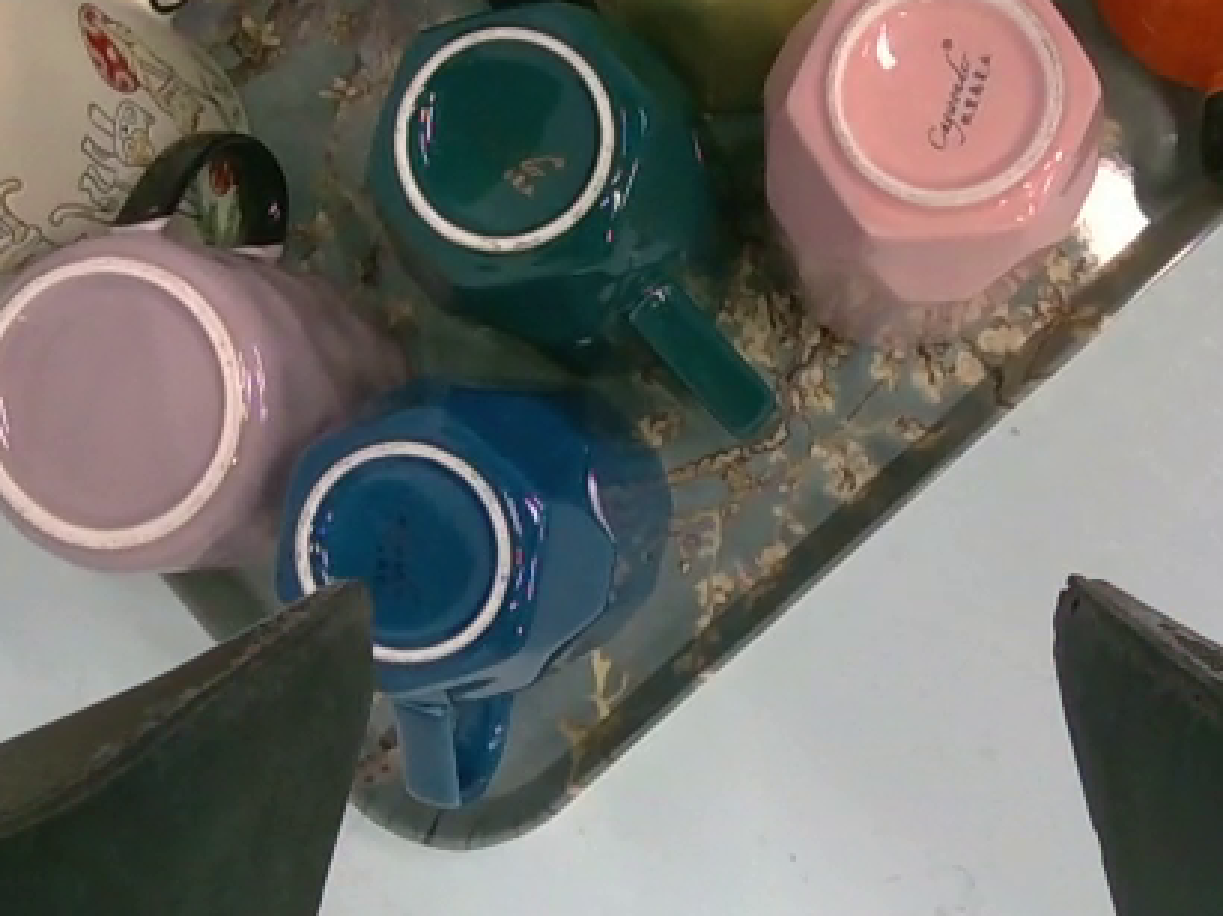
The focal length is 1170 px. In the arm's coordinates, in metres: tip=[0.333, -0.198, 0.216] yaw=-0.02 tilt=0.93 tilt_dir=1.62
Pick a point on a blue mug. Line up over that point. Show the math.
Blue mug: pixel (499, 517)
Going straight down, the gripper lands at: (789, 555)
Offset right in the picture ~ -0.054 m
Offset up in the picture ~ 0.012 m
Picture right, in the arm's axes = (cos(yaw), sin(yaw)) = (cos(-0.02), sin(-0.02)) = (1.000, -0.020)
Picture up, in the arm's axes = (-sin(yaw), cos(yaw)) = (0.020, 1.000)
Move = offset right * picture right + offset up * picture up = -0.054 * (1.000, -0.020) + 0.012 * (0.020, 1.000) = (-0.054, 0.013) m
New position = tip + move = (0.333, -0.198) + (-0.054, 0.013) = (0.279, -0.185) m
Distance to move = sqrt((-0.054)**2 + 0.013**2) = 0.056 m
Already lined up (within 0.02 m)? 0.056 >= 0.02, so no
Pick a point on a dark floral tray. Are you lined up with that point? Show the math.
Dark floral tray: pixel (314, 1)
Going straight down, the gripper lands at: (789, 555)
Offset right in the picture ~ -0.147 m
Offset up in the picture ~ 0.174 m
Picture right, in the arm's axes = (cos(yaw), sin(yaw)) = (cos(-0.02), sin(-0.02)) = (1.000, -0.020)
Picture up, in the arm's axes = (-sin(yaw), cos(yaw)) = (0.020, 1.000)
Move = offset right * picture right + offset up * picture up = -0.147 * (1.000, -0.020) + 0.174 * (0.020, 1.000) = (-0.144, 0.177) m
New position = tip + move = (0.333, -0.198) + (-0.144, 0.177) = (0.189, -0.021) m
Distance to move = sqrt((-0.144)**2 + 0.177**2) = 0.228 m
Lined up (within 0.02 m)? 0.228 >= 0.02, so no
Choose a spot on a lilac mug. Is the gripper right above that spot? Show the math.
Lilac mug: pixel (156, 374)
Going straight down, the gripper lands at: (789, 555)
Offset right in the picture ~ -0.146 m
Offset up in the picture ~ 0.047 m
Picture right, in the arm's axes = (cos(yaw), sin(yaw)) = (cos(-0.02), sin(-0.02)) = (1.000, -0.020)
Picture up, in the arm's axes = (-sin(yaw), cos(yaw)) = (0.020, 1.000)
Move = offset right * picture right + offset up * picture up = -0.146 * (1.000, -0.020) + 0.047 * (0.020, 1.000) = (-0.145, 0.050) m
New position = tip + move = (0.333, -0.198) + (-0.145, 0.050) = (0.188, -0.148) m
Distance to move = sqrt((-0.145)**2 + 0.050**2) = 0.153 m
Lined up (within 0.02 m)? 0.153 >= 0.02, so no
